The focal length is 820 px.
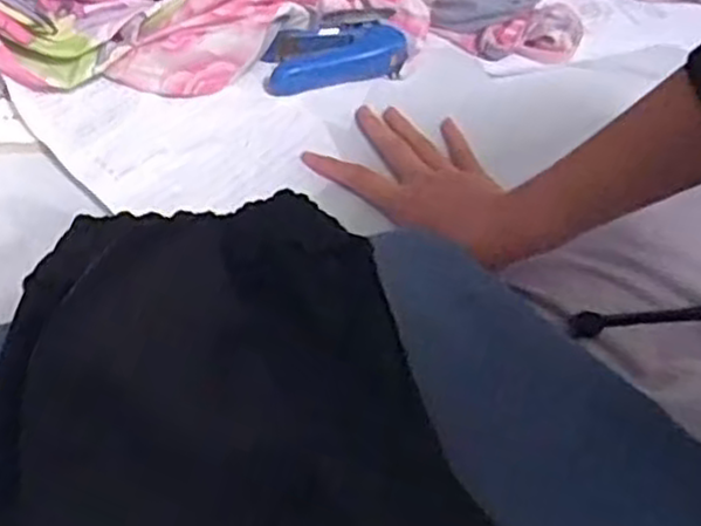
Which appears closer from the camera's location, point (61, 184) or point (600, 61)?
point (61, 184)

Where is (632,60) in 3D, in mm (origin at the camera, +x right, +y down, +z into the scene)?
(242, -181, 766)

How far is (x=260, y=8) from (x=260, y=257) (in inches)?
14.04

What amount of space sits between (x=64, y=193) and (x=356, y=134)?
9.47 inches

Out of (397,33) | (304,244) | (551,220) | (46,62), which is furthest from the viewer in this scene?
(397,33)

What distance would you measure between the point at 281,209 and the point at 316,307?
0.222ft

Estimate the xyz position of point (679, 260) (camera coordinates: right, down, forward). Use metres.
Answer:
(0.231, -0.008, 0.666)

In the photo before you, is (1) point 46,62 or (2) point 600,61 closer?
(1) point 46,62

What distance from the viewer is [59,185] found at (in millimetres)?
597

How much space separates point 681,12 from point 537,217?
0.387 metres

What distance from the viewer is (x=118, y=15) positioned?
0.656 m

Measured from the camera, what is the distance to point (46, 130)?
611 millimetres

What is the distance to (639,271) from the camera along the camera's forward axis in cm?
65.9

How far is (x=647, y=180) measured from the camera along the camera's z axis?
540 millimetres

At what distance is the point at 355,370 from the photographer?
13.63 inches

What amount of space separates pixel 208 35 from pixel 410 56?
182 mm

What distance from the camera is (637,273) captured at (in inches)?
25.87

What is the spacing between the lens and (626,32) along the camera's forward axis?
0.792 meters

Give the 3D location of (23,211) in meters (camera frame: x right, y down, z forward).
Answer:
(-0.241, -0.036, 0.583)

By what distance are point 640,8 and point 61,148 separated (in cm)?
55.9

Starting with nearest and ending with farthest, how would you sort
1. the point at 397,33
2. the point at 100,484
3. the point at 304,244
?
the point at 100,484 → the point at 304,244 → the point at 397,33

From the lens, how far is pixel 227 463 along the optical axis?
0.315 metres

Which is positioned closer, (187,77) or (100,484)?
(100,484)
